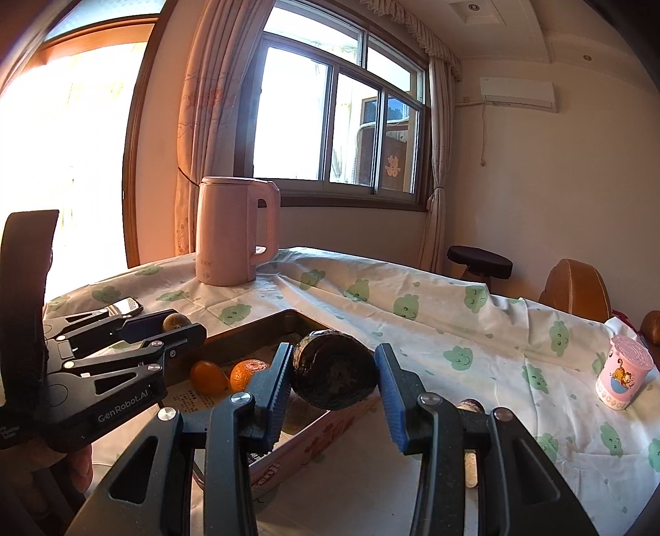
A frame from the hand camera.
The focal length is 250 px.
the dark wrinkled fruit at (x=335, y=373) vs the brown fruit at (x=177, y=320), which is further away brown fruit
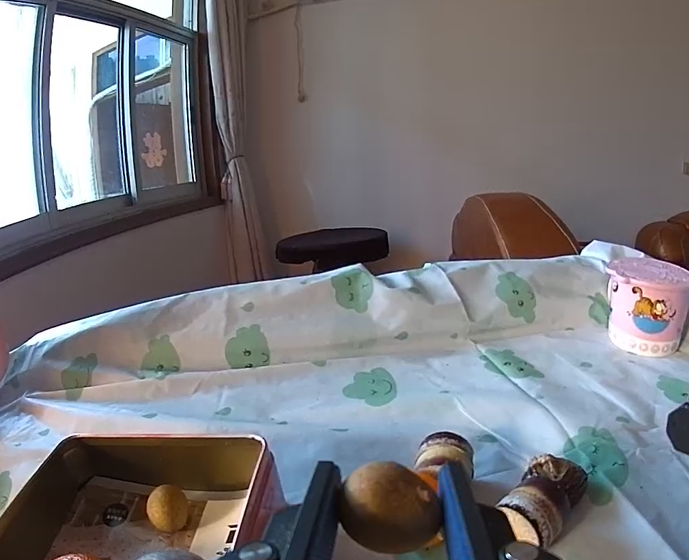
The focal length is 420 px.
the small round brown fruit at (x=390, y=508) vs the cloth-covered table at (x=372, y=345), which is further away cloth-covered table
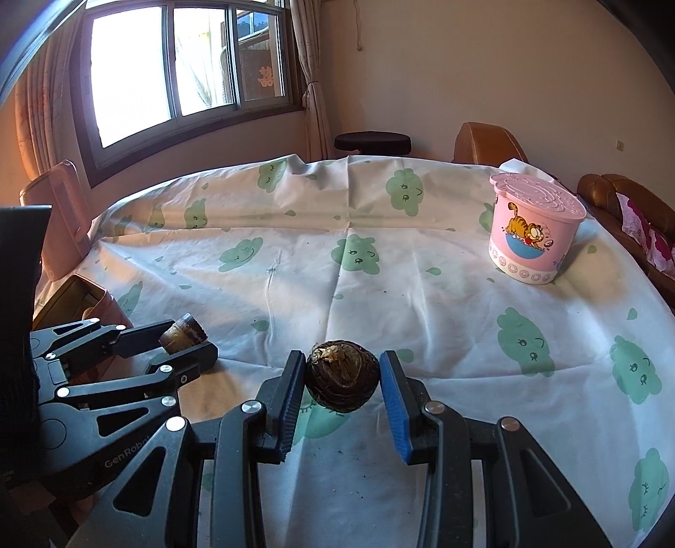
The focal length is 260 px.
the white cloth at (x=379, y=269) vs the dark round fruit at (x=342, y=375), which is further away white cloth
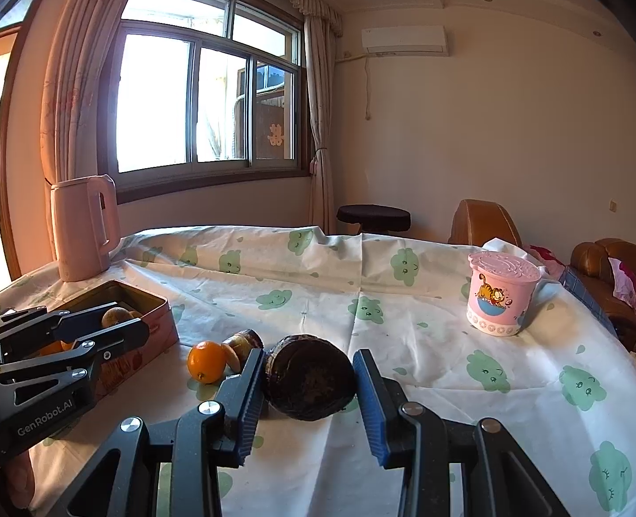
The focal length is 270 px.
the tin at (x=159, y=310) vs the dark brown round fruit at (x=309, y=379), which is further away tin
